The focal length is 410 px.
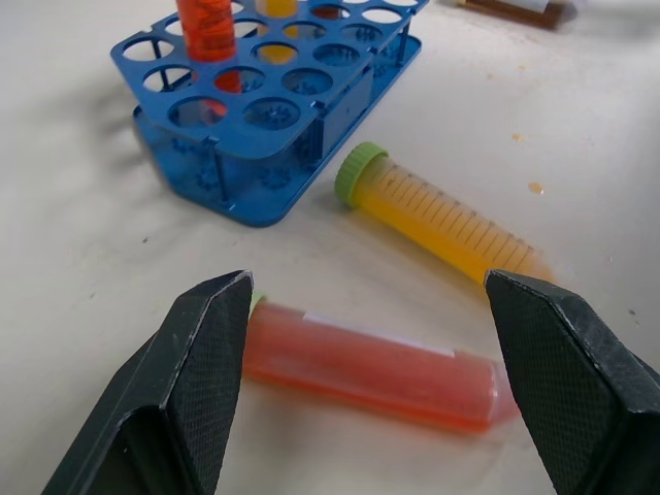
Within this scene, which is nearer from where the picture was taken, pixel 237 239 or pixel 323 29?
pixel 237 239

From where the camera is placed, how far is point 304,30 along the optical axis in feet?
0.847

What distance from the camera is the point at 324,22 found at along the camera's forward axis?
0.259 m

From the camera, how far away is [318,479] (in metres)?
0.137

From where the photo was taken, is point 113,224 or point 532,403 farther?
point 113,224

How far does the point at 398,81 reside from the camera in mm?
296

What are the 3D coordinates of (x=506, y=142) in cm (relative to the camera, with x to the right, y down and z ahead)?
(11.2, -6.7, 25.8)

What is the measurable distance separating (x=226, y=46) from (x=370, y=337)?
17.8cm

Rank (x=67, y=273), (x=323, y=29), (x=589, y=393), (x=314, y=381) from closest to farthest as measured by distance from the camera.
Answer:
1. (x=589, y=393)
2. (x=314, y=381)
3. (x=67, y=273)
4. (x=323, y=29)

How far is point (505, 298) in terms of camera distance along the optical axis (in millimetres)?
93

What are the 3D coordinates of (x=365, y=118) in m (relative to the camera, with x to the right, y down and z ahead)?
(0.024, -0.085, 0.267)

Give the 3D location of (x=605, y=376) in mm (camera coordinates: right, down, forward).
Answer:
(41, 19, 60)

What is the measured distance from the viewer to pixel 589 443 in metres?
0.063

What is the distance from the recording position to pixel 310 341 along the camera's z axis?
0.153m

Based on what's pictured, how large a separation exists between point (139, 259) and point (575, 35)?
399mm

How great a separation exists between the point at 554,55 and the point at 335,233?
0.886ft

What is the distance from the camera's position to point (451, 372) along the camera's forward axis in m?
0.147

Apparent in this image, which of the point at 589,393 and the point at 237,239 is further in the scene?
the point at 237,239

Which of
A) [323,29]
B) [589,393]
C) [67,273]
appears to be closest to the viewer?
[589,393]

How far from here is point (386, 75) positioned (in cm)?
29.7

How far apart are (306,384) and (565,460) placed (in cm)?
9.7

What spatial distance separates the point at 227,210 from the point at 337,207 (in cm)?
5.7

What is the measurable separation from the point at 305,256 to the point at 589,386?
144 mm
